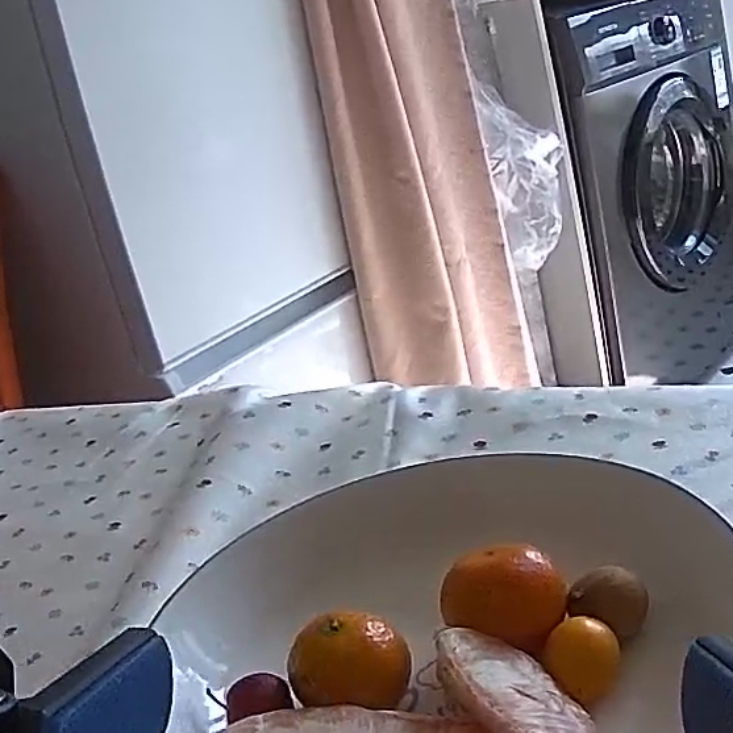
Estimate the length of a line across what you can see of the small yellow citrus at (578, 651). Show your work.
True size ≈ 2.7 cm
Edge pixels: (554, 628), (614, 687)
Size in pixels = √((614 − 554)² + (687 − 628)²) = 84 px
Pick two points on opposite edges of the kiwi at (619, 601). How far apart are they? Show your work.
True size ≈ 2.7 cm
Edge pixels: (574, 580), (647, 614)
Size in pixels = √((647 − 574)² + (614 − 580)²) = 81 px
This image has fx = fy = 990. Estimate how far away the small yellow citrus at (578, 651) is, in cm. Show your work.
Distance from the camera = focal length × true size / size in pixels = 990 × 2.7 / 84 = 31.8 cm
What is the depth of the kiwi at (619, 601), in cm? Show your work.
Distance from the camera = focal length × true size / size in pixels = 990 × 2.7 / 81 = 33.0 cm
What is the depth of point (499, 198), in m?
1.446
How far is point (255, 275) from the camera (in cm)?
122.4
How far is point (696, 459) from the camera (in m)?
0.432
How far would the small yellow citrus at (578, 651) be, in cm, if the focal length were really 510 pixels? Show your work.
Distance from the camera = focal length × true size / size in pixels = 510 × 2.7 / 84 = 16.4 cm
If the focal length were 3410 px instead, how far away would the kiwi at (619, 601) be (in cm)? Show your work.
Distance from the camera = focal length × true size / size in pixels = 3410 × 2.7 / 81 = 113.7 cm
